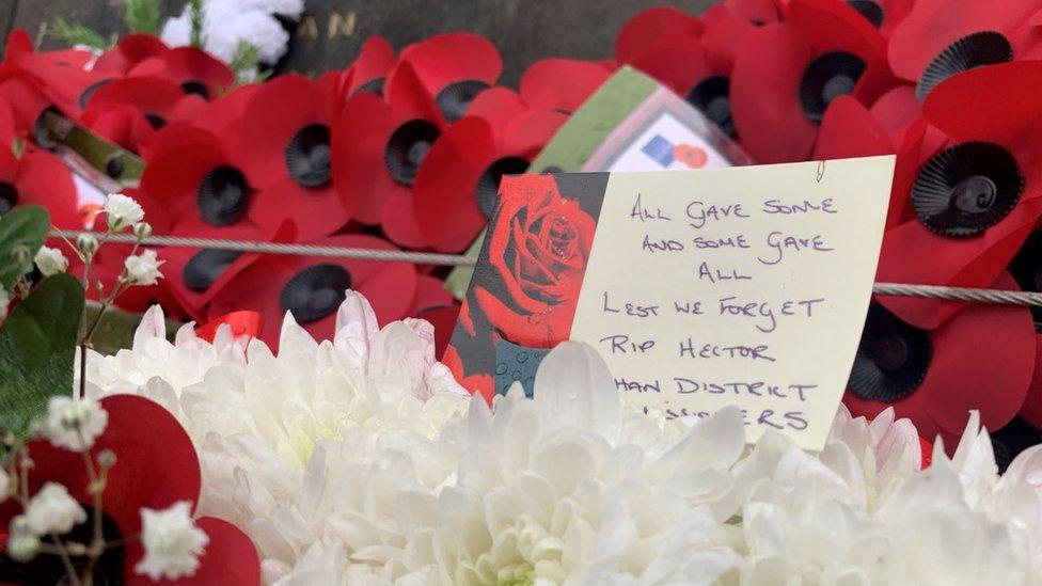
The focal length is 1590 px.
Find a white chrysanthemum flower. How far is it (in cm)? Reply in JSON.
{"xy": [293, 420], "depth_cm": 40.2}
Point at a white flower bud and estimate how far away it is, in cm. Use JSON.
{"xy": [170, 542], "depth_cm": 28.8}
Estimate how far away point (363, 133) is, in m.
0.648
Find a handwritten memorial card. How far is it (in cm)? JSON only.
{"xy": [687, 285], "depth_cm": 40.4}
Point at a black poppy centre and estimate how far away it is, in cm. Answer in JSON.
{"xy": [966, 189], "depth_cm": 49.5}
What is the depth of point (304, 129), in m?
0.678
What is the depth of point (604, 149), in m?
0.594
